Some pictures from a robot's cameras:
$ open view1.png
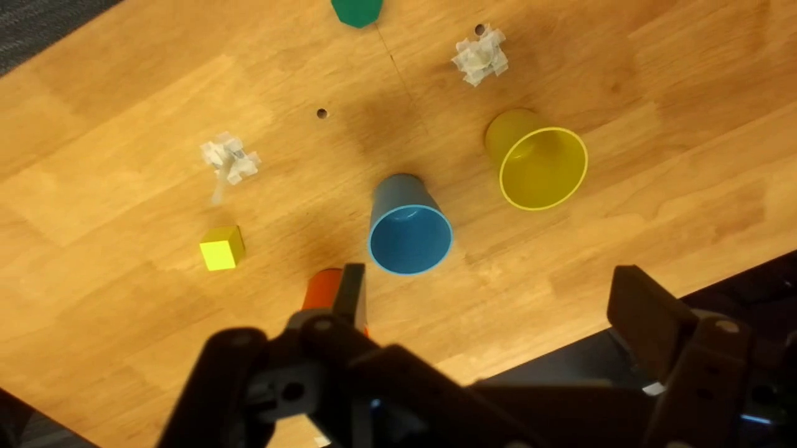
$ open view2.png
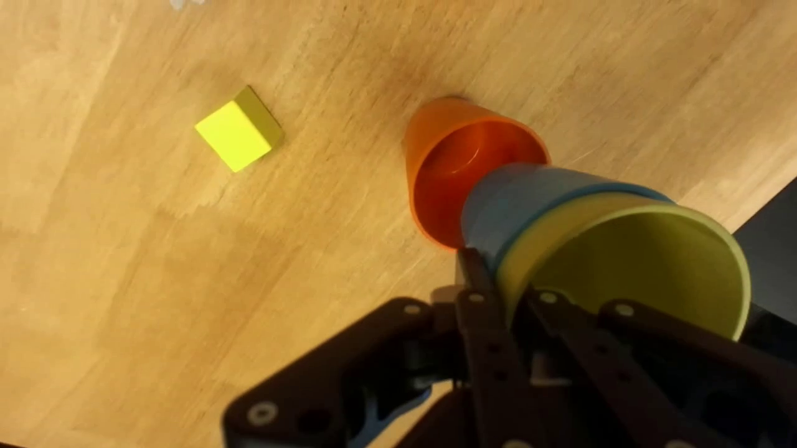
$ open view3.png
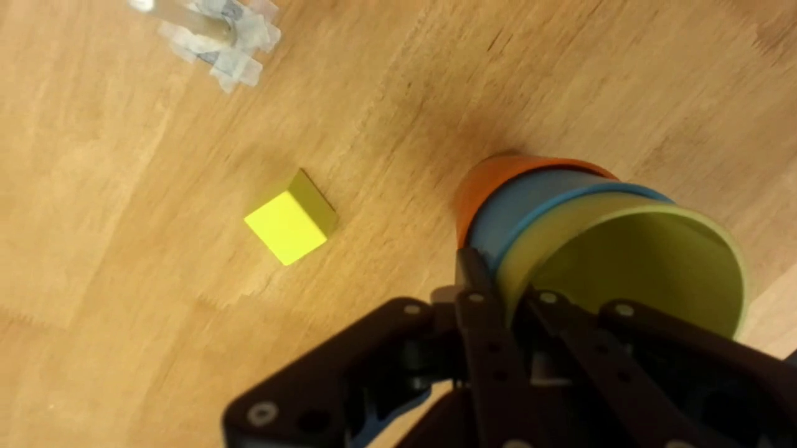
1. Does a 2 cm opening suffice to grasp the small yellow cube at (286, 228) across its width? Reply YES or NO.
NO
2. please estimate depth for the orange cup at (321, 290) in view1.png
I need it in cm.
Approximately 48.1 cm
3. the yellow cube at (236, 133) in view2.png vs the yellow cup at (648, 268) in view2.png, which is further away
The yellow cube
